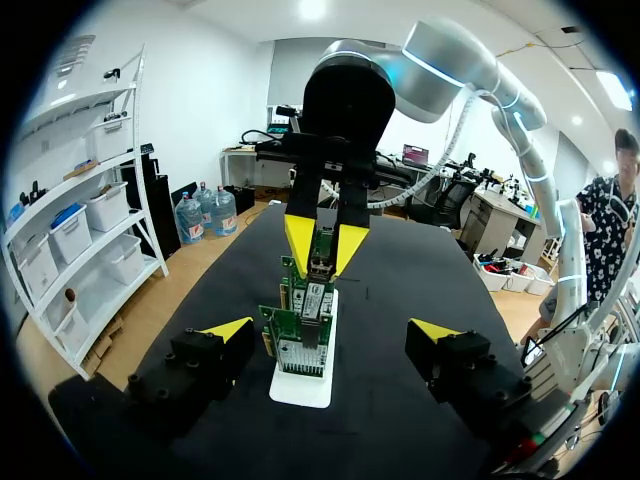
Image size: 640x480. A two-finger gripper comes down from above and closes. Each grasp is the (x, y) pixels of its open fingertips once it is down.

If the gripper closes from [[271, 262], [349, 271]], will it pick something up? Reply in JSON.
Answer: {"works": false, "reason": "blocked"}

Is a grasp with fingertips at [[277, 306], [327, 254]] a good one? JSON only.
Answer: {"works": true}

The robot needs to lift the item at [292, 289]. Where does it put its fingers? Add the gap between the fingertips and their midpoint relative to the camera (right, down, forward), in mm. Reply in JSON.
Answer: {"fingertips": [[281, 301], [363, 283]], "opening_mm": 74, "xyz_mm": [-4, 40, 172]}

